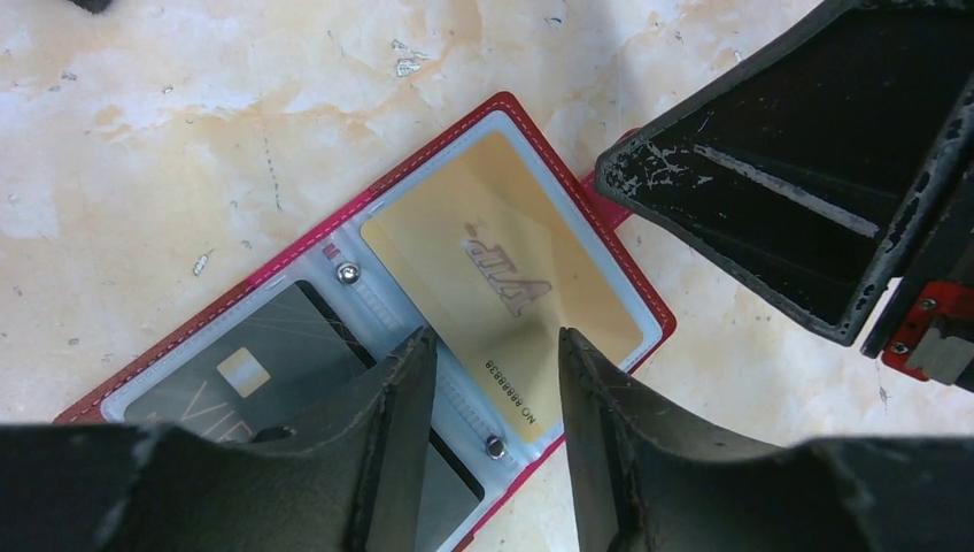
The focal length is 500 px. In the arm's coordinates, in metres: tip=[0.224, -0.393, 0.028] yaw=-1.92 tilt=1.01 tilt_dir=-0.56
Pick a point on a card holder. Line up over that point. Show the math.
Card holder: pixel (384, 270)
Going straight down, the gripper lands at: (484, 340)
Error right in the picture ≈ -0.033 m
Error up in the picture ≈ 0.020 m
Picture right, in the arm's axes = (cos(yaw), sin(yaw)) = (cos(-1.92), sin(-1.92)) = (-0.342, -0.940)
Picture up, in the arm's axes = (-sin(yaw), cos(yaw)) = (0.940, -0.342)
Move = error right * picture right + error up * picture up = -0.033 * (-0.342, -0.940) + 0.020 * (0.940, -0.342) = (0.030, 0.024) m
Goal = tip + move = (0.224, -0.393) + (0.030, 0.024) = (0.254, -0.369) m
Length of the move = sqrt(0.030^2 + 0.024^2) = 0.038 m
Lined up already (within 0.02 m)? 0.038 >= 0.02, so no
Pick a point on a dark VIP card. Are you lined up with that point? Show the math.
Dark VIP card: pixel (288, 355)
Going straight down, the gripper lands at: (484, 340)
Error right in the picture ≈ -0.059 m
Error up in the picture ≈ -0.005 m
Picture right, in the arm's axes = (cos(yaw), sin(yaw)) = (cos(-1.92), sin(-1.92)) = (-0.342, -0.940)
Picture up, in the arm's axes = (-sin(yaw), cos(yaw)) = (0.940, -0.342)
Move = error right * picture right + error up * picture up = -0.059 * (-0.342, -0.940) + (-0.005) * (0.940, -0.342) = (0.015, 0.057) m
Goal = tip + move = (0.224, -0.393) + (0.015, 0.057) = (0.239, -0.336) m
Length of the move = sqrt(0.015^2 + 0.057^2) = 0.059 m
Lined up (within 0.02 m)? 0.059 >= 0.02, so no
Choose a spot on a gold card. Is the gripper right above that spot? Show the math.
Gold card: pixel (474, 244)
Going straight down, the gripper lands at: (484, 340)
Error right in the picture ≈ -0.005 m
Error up in the picture ≈ 0.030 m
Picture right, in the arm's axes = (cos(yaw), sin(yaw)) = (cos(-1.92), sin(-1.92)) = (-0.342, -0.940)
Picture up, in the arm's axes = (-sin(yaw), cos(yaw)) = (0.940, -0.342)
Move = error right * picture right + error up * picture up = -0.005 * (-0.342, -0.940) + 0.030 * (0.940, -0.342) = (0.030, -0.006) m
Goal = tip + move = (0.224, -0.393) + (0.030, -0.006) = (0.254, -0.399) m
Length of the move = sqrt(0.030^2 + (-0.006)^2) = 0.031 m
Lined up (within 0.02 m)? 0.031 >= 0.02, so no
